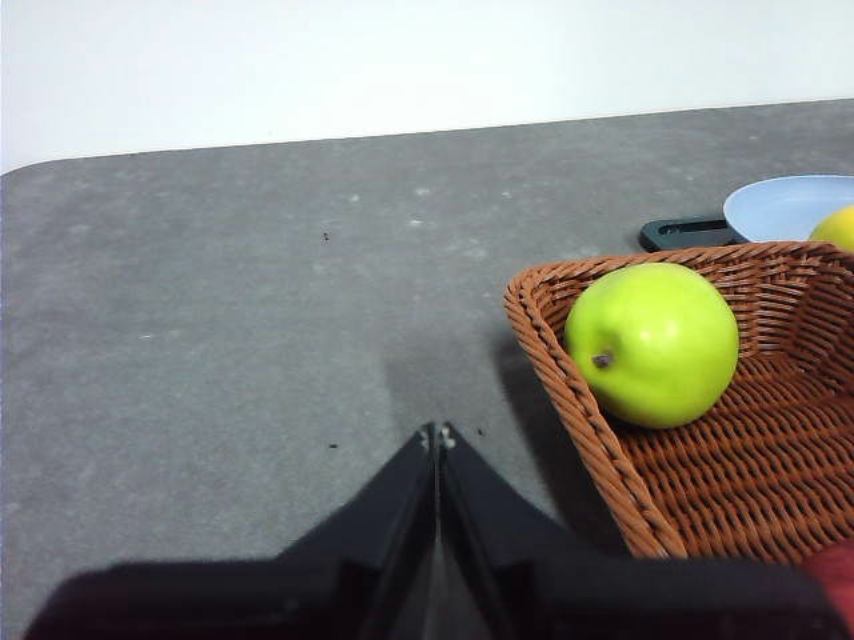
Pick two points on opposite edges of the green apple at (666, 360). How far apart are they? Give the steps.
True size ~ 7.2 cm
Opposite edges: (614, 271), (699, 415)
Apparent size = sqrt((699 - 614)**2 + (415 - 271)**2) = 167 px
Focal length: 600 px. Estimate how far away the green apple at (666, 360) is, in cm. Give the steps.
Depth = focal length * true size / apparent size = 600 * 7.2 / 167 = 25.9 cm
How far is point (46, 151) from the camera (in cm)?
68.8
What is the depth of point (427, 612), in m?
0.234
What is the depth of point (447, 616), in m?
0.231
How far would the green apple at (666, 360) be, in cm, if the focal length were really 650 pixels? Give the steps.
Depth = focal length * true size / apparent size = 650 * 7.2 / 167 = 28.0 cm
